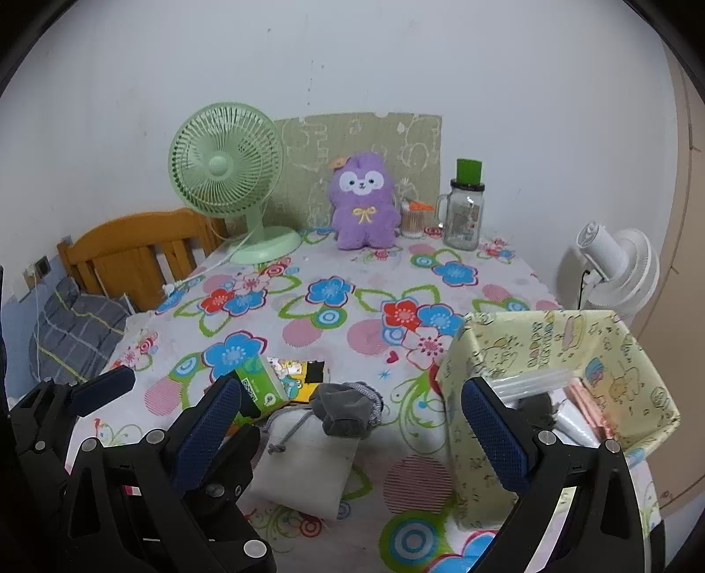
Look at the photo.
The yellow fabric box at [559, 352] is at a depth of 21.0 cm.
Along the camera's viewing axis, the gray cloth at [348, 410] is 19.9 cm out.
Relative to the camera, the yellow packet at [300, 374] sits at a depth of 25.9 cm.
Point [495, 286] is at a depth of 40.9 cm.
From the gray cloth at [348, 410] to the yellow packet at [300, 374] it is 7.8 cm.
From where the picture was taken, point [240, 460] is about 9.2 cm away.
As for point [267, 88] and point [199, 413], the farther away is point [267, 88].
